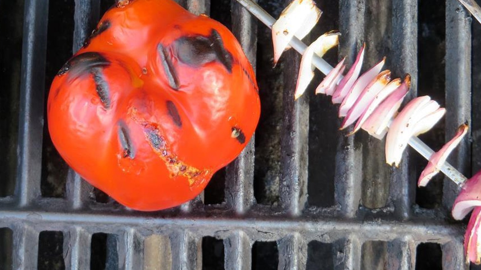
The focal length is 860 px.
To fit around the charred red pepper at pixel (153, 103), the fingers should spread 0.074 metres.
